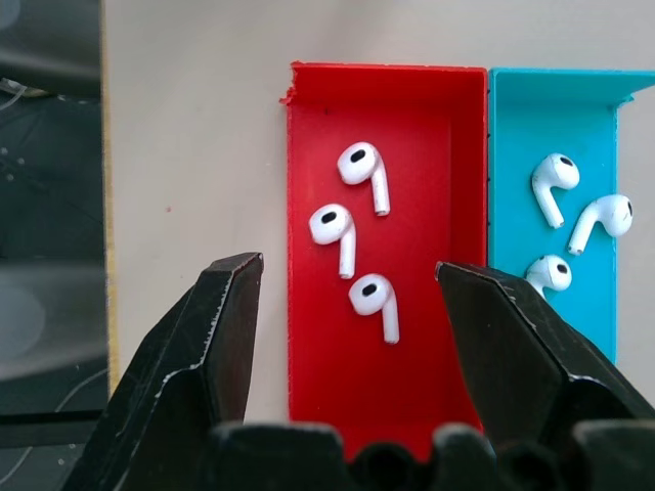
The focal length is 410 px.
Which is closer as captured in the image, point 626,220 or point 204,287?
point 204,287

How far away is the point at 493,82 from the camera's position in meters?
0.157

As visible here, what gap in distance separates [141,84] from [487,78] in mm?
139

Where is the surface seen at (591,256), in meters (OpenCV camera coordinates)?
(0.122, 0.005, 0.182)

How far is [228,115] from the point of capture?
6.63 inches

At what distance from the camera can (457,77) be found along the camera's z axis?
0.492 ft

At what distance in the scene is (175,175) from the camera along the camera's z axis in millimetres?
167

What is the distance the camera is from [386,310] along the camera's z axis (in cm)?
17.2

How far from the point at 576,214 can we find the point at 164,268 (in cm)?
18.3

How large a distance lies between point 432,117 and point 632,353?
0.452 feet

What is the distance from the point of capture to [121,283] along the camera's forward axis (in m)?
0.166

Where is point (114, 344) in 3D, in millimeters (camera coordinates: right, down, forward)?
(-86, 41, 166)

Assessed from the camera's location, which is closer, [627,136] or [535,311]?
[535,311]

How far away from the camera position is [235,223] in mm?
169

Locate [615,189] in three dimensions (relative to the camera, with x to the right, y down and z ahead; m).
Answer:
(0.133, -0.025, 0.182)

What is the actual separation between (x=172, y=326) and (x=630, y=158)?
208 mm

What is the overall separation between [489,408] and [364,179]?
117 mm

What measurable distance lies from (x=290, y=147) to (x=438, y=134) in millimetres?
66

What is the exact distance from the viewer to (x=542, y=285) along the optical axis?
17.6 cm

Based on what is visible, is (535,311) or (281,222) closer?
(535,311)

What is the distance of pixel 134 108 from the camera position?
166 mm
